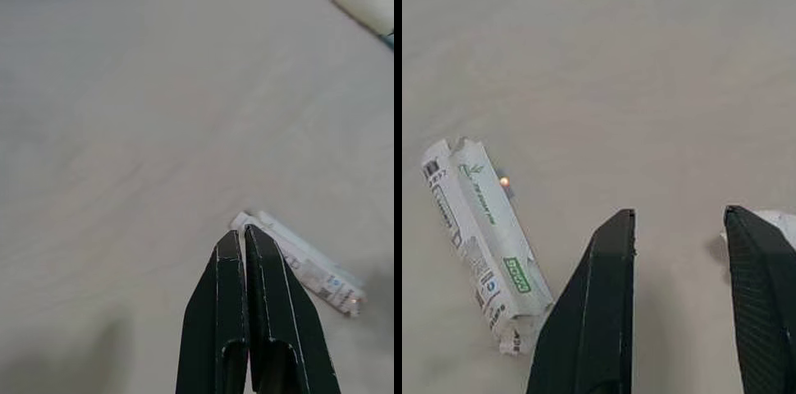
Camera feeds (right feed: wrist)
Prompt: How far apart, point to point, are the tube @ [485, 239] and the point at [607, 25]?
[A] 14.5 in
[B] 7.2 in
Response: B

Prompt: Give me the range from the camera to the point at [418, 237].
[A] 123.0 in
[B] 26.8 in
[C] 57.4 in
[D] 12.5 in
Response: D

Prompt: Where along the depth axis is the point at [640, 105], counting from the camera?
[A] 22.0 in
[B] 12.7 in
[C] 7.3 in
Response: B

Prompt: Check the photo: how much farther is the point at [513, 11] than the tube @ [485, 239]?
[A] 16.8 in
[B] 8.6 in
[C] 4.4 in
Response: C

